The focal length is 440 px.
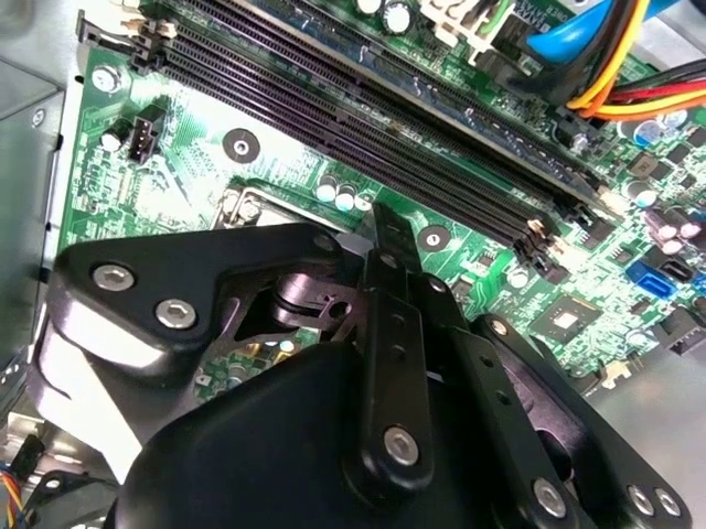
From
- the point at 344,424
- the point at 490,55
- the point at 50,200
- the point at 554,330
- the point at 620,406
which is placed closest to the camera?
the point at 344,424

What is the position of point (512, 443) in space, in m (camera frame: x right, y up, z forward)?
(0.028, -0.032, 0.075)

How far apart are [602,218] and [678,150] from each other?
34 mm

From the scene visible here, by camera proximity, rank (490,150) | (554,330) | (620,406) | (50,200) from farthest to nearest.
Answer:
1. (620,406)
2. (554,330)
3. (50,200)
4. (490,150)

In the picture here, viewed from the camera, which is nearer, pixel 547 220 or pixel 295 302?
pixel 295 302

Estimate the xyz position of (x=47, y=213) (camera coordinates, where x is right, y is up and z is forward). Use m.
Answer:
(-0.117, 0.018, 0.167)

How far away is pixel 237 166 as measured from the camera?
0.15 metres

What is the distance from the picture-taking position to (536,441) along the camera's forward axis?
0.259 ft

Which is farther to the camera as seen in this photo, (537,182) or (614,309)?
(614,309)

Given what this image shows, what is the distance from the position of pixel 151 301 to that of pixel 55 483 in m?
0.14

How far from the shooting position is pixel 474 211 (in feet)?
0.49

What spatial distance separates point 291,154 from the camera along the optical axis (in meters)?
0.14

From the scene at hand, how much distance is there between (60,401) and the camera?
7.6 cm

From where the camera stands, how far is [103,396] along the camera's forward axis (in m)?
0.07

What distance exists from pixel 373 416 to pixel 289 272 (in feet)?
0.15

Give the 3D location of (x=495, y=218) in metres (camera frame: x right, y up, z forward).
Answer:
(0.050, 0.015, 0.151)

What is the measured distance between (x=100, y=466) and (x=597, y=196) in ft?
0.73

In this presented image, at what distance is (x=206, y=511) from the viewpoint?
5.1 cm

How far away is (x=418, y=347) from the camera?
8.9 centimetres

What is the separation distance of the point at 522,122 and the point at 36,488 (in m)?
0.21

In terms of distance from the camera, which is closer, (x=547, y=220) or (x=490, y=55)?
(x=490, y=55)

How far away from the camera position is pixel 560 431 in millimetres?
102

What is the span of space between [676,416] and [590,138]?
154 millimetres
